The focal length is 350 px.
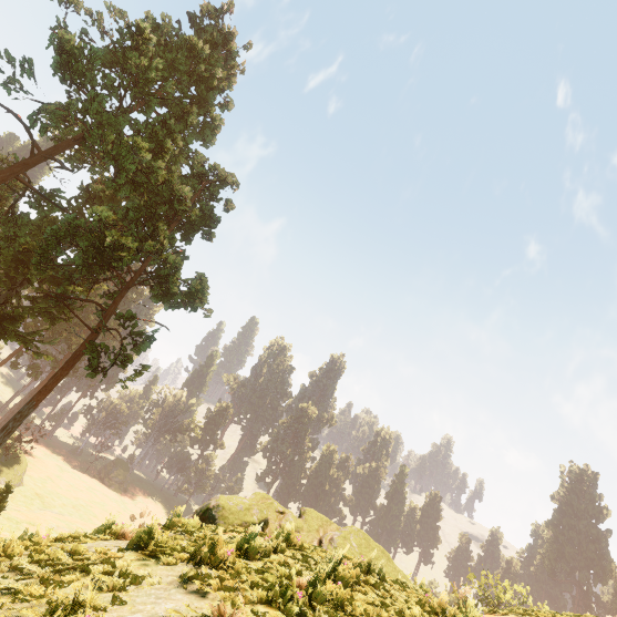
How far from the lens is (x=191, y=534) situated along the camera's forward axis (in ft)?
24.3

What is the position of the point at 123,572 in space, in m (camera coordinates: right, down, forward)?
(-2.39, 3.42, 4.76)

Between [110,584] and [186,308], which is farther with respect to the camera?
[186,308]

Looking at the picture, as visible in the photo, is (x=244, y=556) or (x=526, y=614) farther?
(x=526, y=614)

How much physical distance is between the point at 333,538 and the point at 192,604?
9.03 meters

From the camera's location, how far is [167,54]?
94.9 ft

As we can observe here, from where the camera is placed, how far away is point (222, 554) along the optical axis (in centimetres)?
551

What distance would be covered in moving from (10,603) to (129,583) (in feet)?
4.05

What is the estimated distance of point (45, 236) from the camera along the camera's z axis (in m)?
21.5

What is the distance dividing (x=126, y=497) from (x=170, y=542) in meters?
83.3

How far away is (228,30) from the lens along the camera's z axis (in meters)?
31.9

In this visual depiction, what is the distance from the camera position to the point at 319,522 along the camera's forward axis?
13.2 metres

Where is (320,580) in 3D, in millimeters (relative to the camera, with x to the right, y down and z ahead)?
(186, 3856, 5092)

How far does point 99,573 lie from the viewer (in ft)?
15.4

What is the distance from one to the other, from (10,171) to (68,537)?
2750 centimetres

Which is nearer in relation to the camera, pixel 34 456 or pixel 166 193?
pixel 166 193

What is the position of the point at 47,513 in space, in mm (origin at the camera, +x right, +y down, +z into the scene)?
(-29354, 23003, 41410)

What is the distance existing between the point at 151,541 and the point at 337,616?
3.31 meters

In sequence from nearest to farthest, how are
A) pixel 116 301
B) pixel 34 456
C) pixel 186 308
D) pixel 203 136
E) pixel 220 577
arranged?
1. pixel 220 577
2. pixel 116 301
3. pixel 186 308
4. pixel 203 136
5. pixel 34 456

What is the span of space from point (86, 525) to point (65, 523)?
14.8 feet

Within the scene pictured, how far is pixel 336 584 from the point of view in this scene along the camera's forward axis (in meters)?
5.59

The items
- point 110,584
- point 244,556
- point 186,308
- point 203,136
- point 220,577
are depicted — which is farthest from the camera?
point 203,136

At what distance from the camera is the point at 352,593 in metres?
5.54
